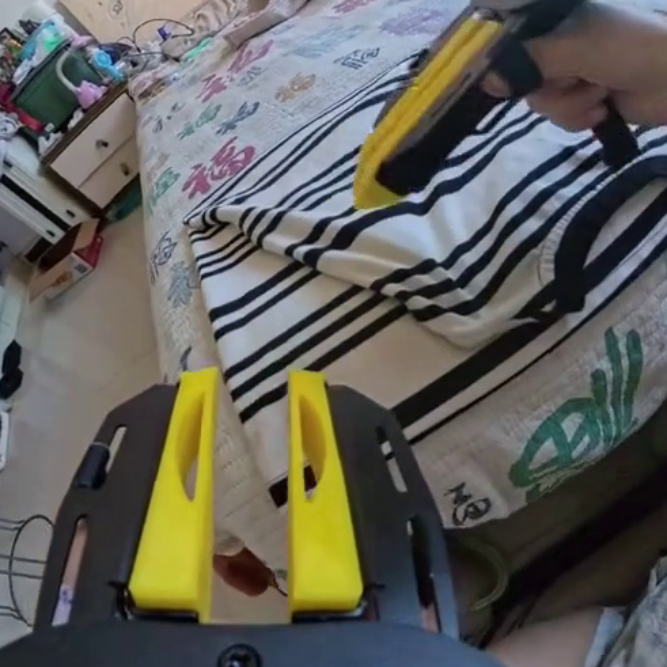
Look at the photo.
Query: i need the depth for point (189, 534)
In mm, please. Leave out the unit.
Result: 64
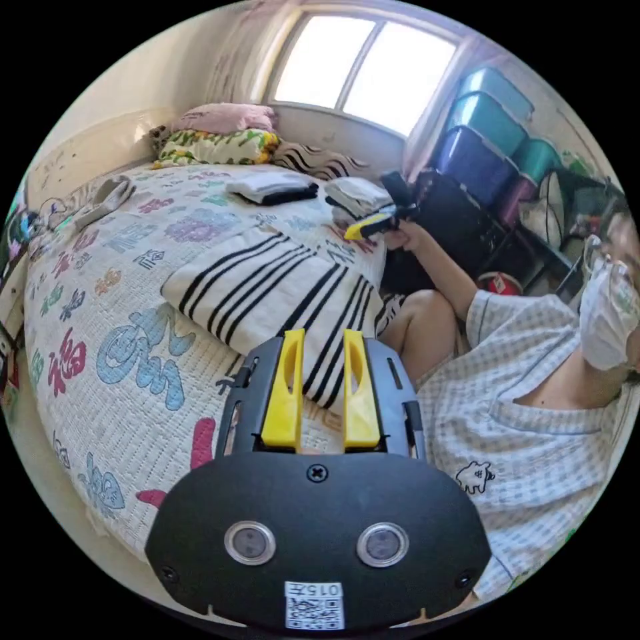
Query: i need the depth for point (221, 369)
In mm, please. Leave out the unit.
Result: 224
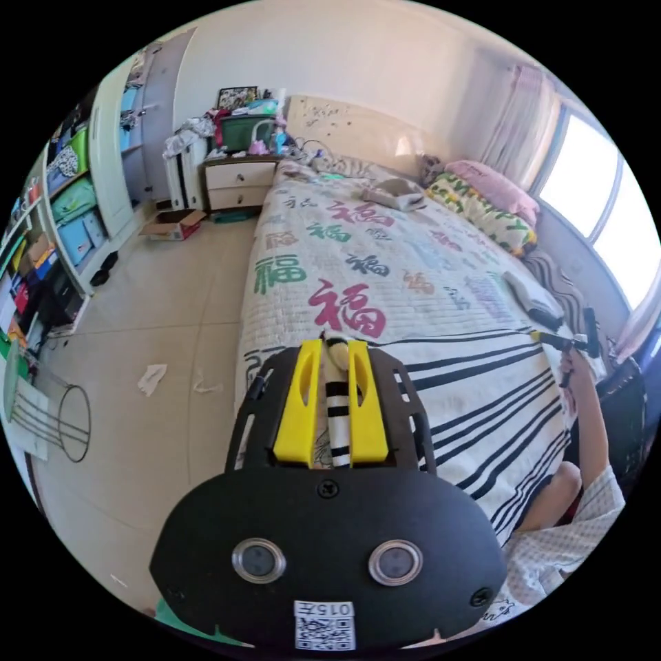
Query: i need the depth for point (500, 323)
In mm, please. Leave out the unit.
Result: 374
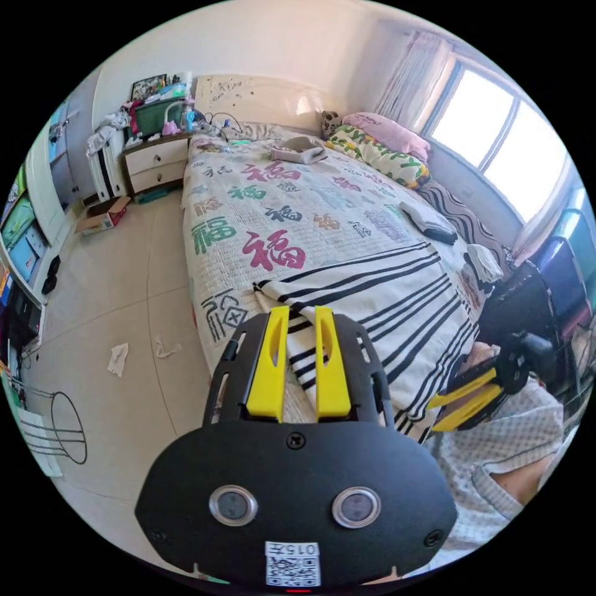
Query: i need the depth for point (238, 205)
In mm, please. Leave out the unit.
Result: 388
